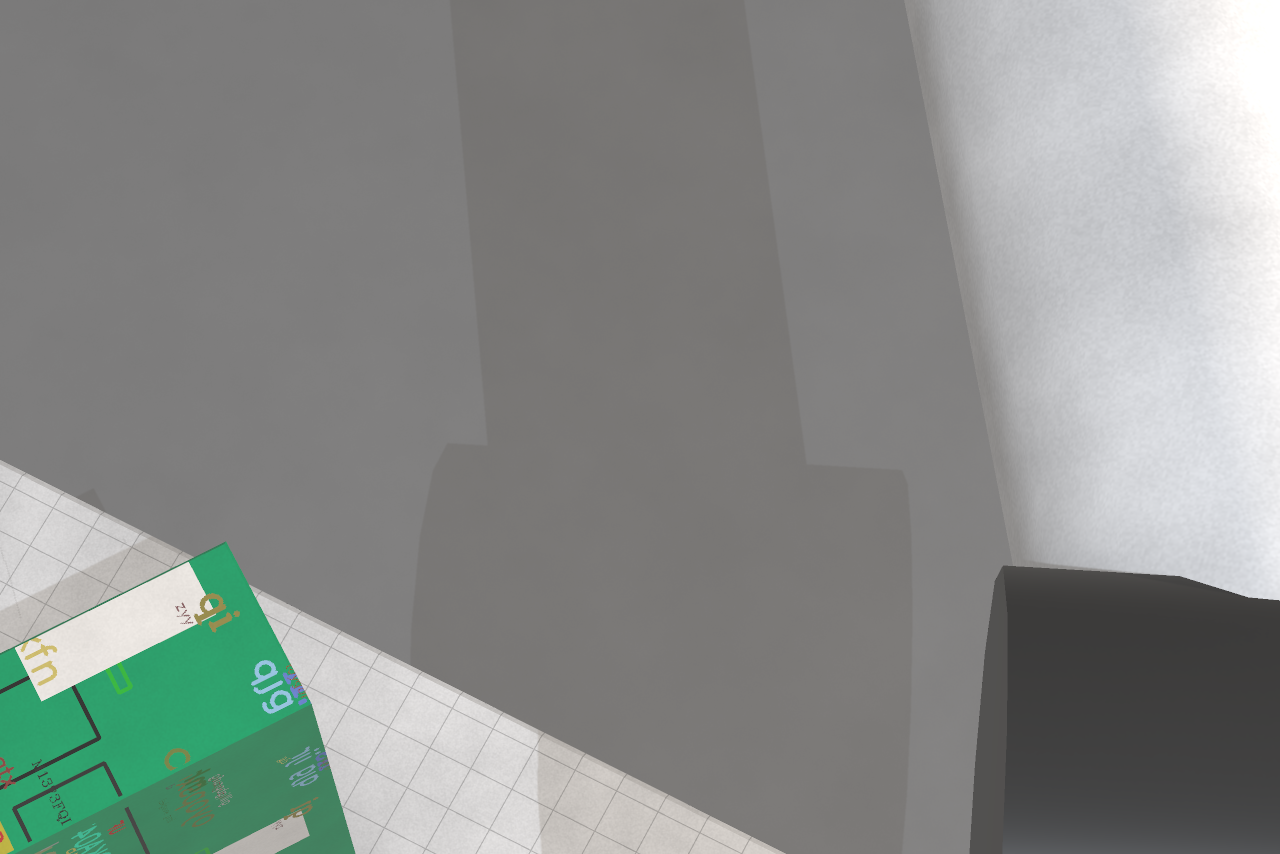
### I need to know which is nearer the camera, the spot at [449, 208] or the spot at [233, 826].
The nearer one is the spot at [233, 826].

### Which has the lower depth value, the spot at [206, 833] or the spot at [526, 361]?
The spot at [206, 833] is nearer.

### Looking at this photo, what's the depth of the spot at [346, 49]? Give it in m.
I'd say 2.083 meters.

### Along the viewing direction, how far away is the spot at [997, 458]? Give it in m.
Roughly 0.676 meters.

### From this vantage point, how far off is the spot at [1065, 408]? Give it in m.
It's about 0.654 meters away.

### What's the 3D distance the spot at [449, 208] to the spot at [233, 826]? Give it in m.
It comes to 0.926 meters.

